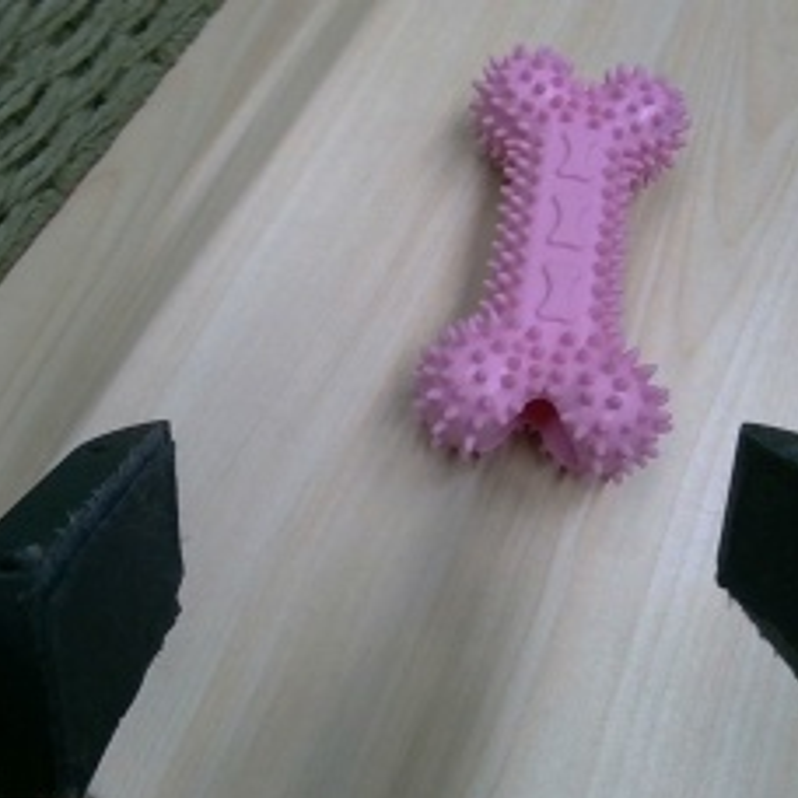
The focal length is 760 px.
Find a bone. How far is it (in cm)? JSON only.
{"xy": [554, 264], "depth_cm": 17.8}
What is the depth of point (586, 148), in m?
0.191
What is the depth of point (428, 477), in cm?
18.9
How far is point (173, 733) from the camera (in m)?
0.166
